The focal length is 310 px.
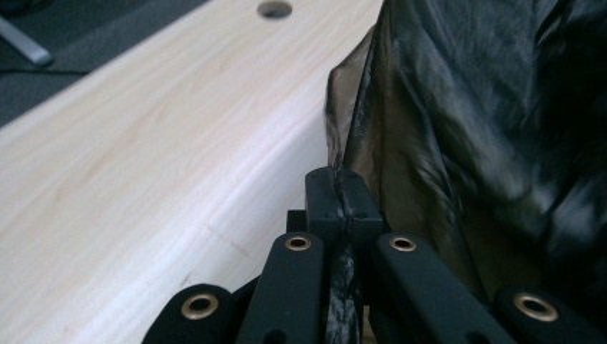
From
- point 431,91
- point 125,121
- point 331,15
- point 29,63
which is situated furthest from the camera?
point 29,63

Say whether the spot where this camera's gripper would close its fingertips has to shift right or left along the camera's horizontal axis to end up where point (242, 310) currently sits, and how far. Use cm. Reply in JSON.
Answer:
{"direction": "left", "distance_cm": 2.2}

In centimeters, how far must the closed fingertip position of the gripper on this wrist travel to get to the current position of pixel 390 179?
3.5

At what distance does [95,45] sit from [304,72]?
148.1cm

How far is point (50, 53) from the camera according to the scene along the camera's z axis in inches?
52.89

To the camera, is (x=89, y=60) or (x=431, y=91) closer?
(x=431, y=91)

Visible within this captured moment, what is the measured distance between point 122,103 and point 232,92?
12.0 cm

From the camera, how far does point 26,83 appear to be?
128.3cm

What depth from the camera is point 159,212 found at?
0.273 m

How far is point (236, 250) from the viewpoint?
0.257 m

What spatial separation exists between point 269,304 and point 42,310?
270mm

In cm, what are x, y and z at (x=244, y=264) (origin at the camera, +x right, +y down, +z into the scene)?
(-4.8, 7.4, 25.1)

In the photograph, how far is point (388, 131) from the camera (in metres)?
0.141

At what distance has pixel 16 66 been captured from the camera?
4.376ft

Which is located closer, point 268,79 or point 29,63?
point 268,79

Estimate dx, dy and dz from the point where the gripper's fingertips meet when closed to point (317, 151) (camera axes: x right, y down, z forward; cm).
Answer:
(0.4, -2.8, 19.8)

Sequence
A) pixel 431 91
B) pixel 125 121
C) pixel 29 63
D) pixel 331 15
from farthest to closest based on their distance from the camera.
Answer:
pixel 29 63 > pixel 331 15 > pixel 125 121 > pixel 431 91

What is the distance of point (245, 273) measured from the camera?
0.811 feet

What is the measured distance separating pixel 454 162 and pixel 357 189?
0.298ft

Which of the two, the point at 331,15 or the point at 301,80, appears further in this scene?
the point at 331,15

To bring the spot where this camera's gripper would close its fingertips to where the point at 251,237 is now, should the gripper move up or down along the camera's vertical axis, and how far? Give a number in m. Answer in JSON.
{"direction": "down", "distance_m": 0.047}

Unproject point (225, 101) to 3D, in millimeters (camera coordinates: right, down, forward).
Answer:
(-86, -79, 343)

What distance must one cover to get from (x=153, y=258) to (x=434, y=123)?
231 mm

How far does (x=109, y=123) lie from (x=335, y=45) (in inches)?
10.97

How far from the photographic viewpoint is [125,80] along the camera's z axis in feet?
1.167

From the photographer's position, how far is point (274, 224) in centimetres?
26.9

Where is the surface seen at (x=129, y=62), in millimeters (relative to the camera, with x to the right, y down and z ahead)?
(-210, -132, 372)
